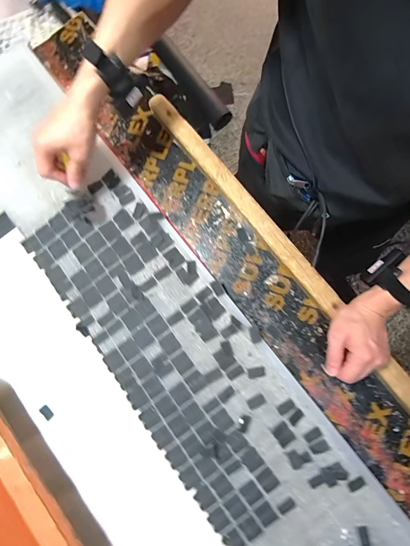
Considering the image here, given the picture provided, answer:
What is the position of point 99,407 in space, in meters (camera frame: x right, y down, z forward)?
(-0.179, 0.231, 0.508)

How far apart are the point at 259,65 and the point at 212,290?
1.626 metres

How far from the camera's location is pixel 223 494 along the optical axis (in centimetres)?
47.9

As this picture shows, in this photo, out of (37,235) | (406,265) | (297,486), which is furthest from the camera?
(37,235)

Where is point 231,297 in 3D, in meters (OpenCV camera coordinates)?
(0.049, 0.048, 0.555)

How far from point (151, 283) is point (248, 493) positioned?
1.265 feet

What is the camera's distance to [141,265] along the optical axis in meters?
0.556

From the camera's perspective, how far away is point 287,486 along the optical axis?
18.61 inches

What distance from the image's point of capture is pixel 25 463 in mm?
428

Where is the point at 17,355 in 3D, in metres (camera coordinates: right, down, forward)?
(-0.325, 0.146, 0.522)

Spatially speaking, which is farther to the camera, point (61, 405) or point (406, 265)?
point (61, 405)

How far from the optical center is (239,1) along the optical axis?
71.13 inches

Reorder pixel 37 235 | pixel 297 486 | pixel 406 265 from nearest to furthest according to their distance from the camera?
1. pixel 406 265
2. pixel 297 486
3. pixel 37 235

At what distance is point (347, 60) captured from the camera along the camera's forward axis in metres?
0.278

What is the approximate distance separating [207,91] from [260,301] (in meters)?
1.529

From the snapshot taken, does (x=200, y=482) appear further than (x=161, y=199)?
No

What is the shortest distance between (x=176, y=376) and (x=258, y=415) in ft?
0.493

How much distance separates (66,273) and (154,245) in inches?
6.74

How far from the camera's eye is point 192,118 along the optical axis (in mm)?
1677

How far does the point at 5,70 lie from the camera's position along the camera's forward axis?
65.1 centimetres

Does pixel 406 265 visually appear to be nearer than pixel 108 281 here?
Yes

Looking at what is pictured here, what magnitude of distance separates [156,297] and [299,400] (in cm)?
29.9

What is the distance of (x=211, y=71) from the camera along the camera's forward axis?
66.86 inches
